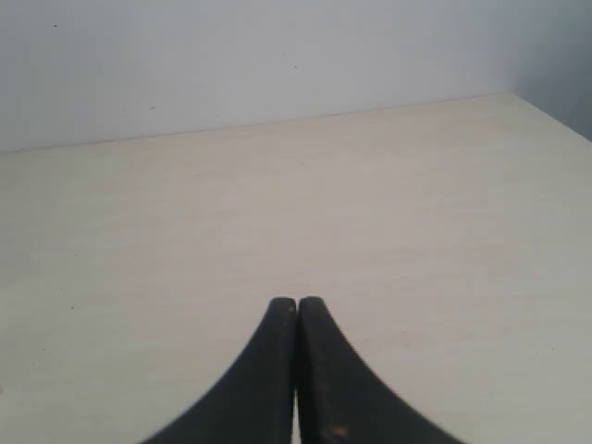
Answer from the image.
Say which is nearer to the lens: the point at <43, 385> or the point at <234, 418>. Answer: point at <234, 418>
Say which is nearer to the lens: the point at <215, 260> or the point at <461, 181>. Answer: point at <215, 260>
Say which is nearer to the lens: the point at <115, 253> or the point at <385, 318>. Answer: point at <385, 318>
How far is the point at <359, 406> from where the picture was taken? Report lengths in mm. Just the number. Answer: 71
